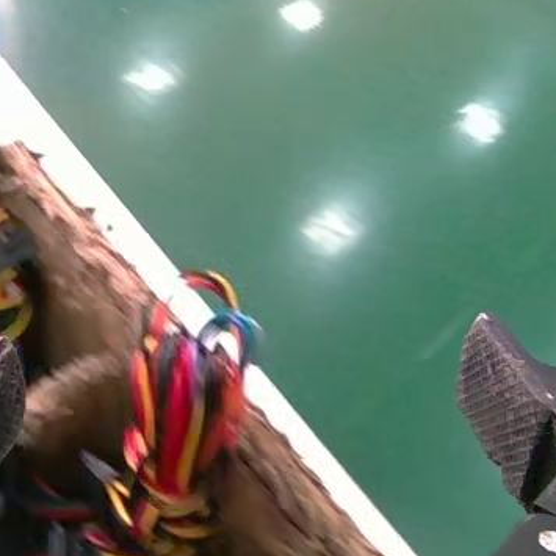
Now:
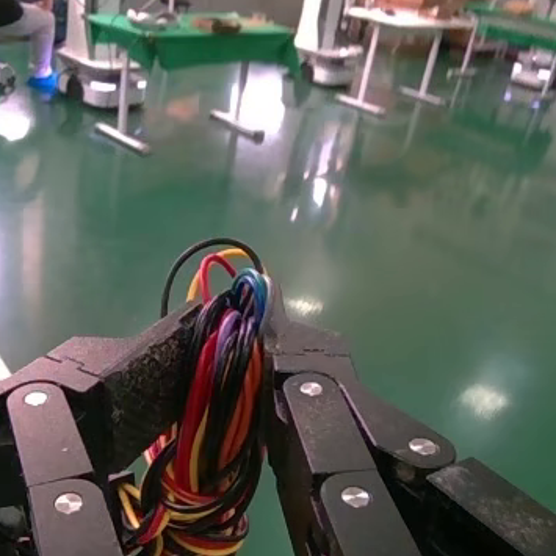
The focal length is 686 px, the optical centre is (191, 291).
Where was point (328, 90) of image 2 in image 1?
out of view
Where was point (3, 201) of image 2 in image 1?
out of view
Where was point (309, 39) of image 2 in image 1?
out of view
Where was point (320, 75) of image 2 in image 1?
out of view
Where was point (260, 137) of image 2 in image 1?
out of view
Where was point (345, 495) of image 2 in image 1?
on the gripper
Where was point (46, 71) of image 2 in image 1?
out of view
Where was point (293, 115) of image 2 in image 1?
out of view
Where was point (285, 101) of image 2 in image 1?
out of view
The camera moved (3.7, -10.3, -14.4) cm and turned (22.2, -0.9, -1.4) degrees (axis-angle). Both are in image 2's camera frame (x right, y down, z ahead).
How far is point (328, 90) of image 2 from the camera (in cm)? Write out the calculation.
Same point in image 1: out of view, so can't triangulate
Estimated depth ≈ 535.6 cm
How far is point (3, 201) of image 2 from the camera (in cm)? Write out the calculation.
Same point in image 1: out of view, so can't triangulate
Estimated depth ≈ 306.9 cm
